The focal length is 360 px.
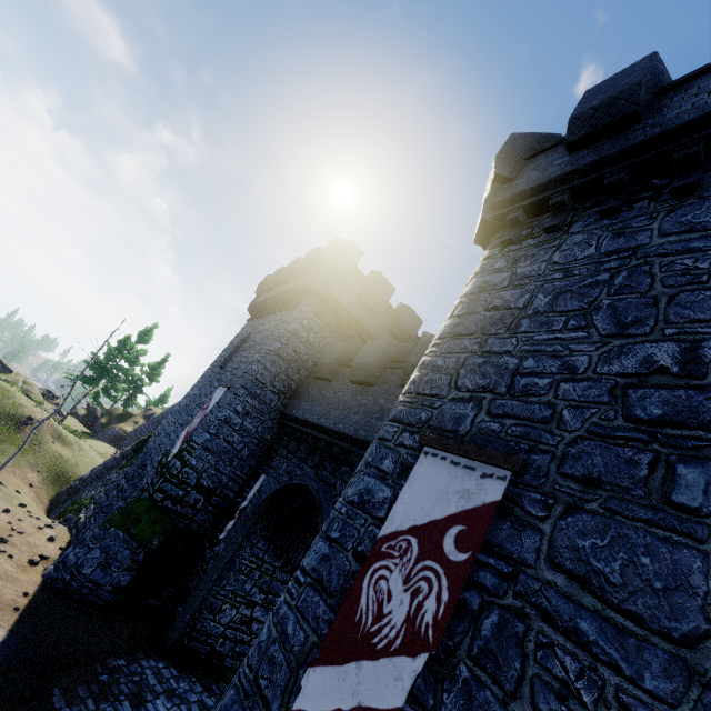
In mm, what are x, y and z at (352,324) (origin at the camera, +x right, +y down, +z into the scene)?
(-142, -1558, 18125)

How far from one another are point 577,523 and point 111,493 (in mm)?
19584

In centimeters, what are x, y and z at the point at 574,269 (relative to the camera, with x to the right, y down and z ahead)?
(376, -147, 609)

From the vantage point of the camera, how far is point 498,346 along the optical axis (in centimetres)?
613

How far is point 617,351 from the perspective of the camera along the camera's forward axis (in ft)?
15.0

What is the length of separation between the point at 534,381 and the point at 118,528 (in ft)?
47.3

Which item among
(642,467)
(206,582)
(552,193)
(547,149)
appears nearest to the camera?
(642,467)

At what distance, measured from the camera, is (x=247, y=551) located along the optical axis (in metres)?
13.1

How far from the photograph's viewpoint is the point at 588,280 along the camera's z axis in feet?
18.7

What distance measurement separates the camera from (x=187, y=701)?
10125 millimetres

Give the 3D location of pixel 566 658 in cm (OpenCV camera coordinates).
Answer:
(180, 259, 304)

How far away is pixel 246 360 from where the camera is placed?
17.8 meters

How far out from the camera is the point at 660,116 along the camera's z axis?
649cm

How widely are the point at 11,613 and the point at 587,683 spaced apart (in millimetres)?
12992

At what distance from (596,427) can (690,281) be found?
2.33 metres

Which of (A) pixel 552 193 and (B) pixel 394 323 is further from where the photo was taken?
(B) pixel 394 323

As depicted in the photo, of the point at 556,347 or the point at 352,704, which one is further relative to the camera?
the point at 556,347

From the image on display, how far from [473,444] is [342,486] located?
6.65m

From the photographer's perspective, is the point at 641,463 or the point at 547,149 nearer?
the point at 641,463

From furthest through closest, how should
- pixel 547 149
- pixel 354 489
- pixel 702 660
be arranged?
pixel 547 149 > pixel 354 489 > pixel 702 660

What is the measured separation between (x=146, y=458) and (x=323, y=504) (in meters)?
12.6

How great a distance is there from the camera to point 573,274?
19.7 ft

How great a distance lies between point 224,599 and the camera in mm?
12633
